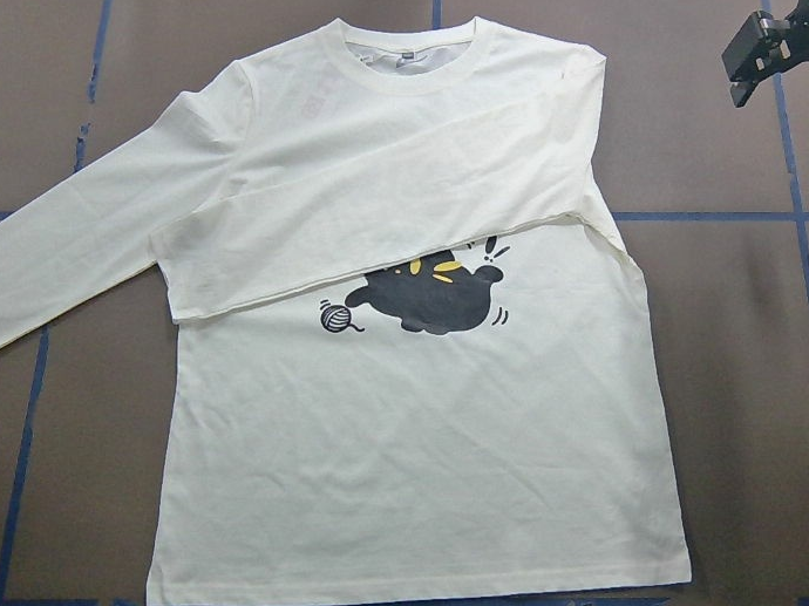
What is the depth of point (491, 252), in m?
0.881
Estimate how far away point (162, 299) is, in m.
0.858
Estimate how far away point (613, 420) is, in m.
0.815
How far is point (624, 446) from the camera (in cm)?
81.0
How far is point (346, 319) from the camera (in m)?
0.849
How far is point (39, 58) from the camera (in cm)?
97.2
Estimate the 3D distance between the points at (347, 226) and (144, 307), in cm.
22.8
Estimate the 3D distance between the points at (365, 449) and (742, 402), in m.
0.381
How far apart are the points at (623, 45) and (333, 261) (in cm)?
43.8
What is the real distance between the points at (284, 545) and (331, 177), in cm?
39.3
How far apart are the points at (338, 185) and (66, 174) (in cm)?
30.2
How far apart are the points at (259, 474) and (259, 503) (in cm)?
2.8
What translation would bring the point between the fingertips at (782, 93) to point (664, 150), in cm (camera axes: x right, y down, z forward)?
-6.9, 2.1, 16.4
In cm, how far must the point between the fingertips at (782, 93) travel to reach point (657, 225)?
19.0
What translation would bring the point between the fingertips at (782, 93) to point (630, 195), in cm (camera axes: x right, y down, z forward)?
-11.3, 7.5, 13.9
